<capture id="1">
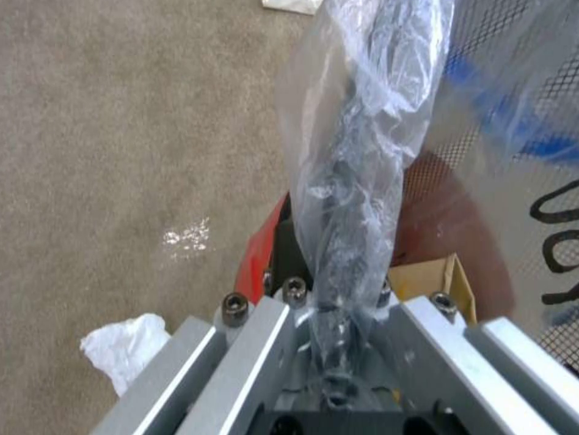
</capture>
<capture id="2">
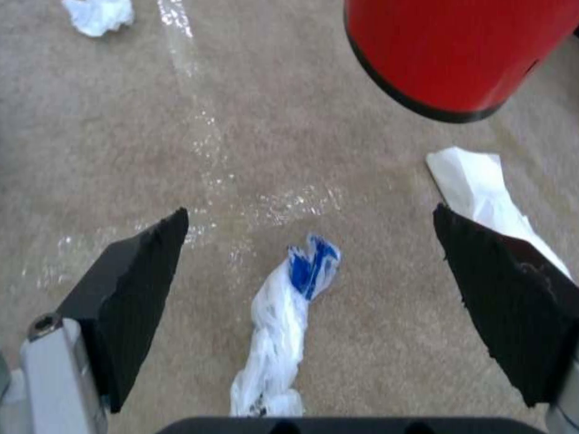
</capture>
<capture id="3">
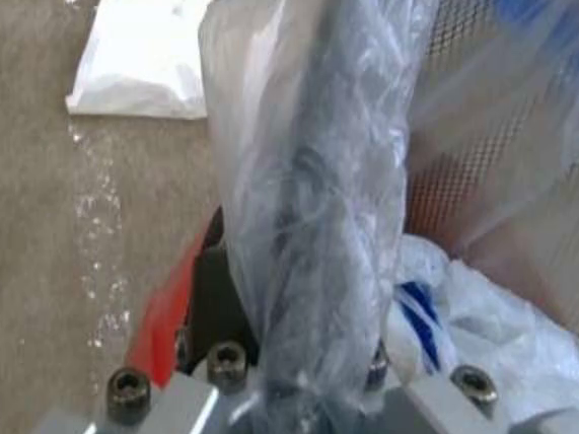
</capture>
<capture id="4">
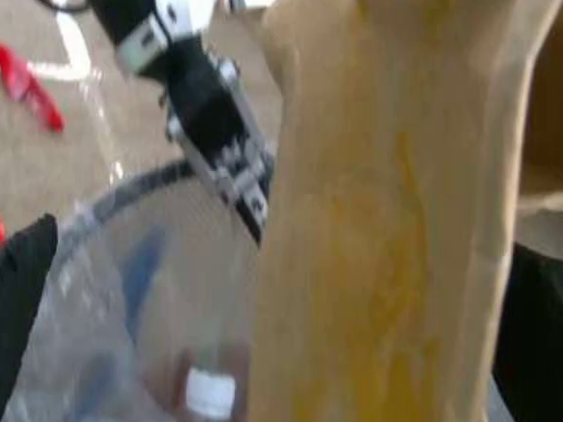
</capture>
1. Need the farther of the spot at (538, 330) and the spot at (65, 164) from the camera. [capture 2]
the spot at (65, 164)
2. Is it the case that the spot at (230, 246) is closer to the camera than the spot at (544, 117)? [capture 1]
no
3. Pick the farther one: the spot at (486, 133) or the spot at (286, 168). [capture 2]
the spot at (486, 133)
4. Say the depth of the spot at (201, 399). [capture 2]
28.6 cm
